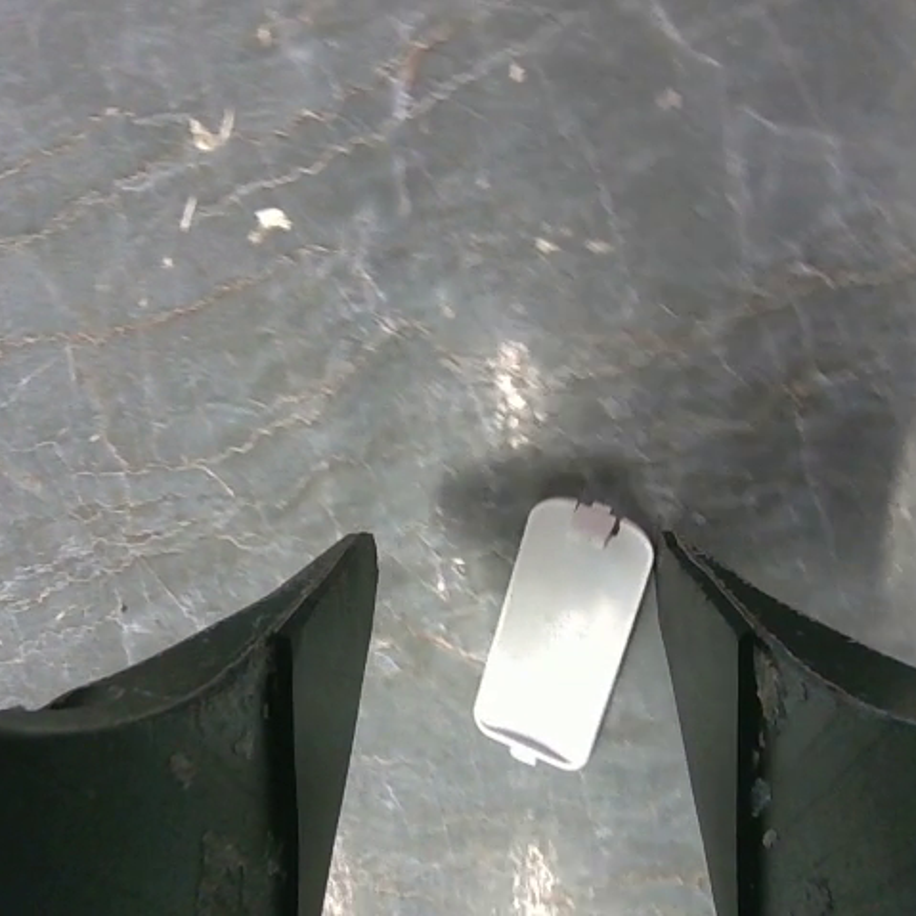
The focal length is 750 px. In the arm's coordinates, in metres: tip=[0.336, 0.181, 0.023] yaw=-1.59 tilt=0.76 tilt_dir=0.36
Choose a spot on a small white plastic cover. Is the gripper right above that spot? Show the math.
Small white plastic cover: at (580, 572)
Where the gripper would land: (533, 532)
Gap right in the image ≈ 0.010 m
Gap up in the image ≈ -0.008 m
Image right, in the arm's axes = (cos(yaw), sin(yaw)) = (cos(-1.59), sin(-1.59)) = (-0.019, -1.000)
Image up, in the arm's axes = (-sin(yaw), cos(yaw)) = (1.000, -0.019)
Move = gap right × image right + gap up × image up = 0.010 × (-0.019, -1.000) + (-0.008) × (1.000, -0.019) = (-0.008, -0.010) m
Goal = tip + move = (0.336, 0.181) + (-0.008, -0.010) = (0.328, 0.171) m
Distance to move = √((-0.008)² + (-0.010)²) = 0.013 m
Lined up (within 0.02 m)? 0.013 < 0.02, so yes
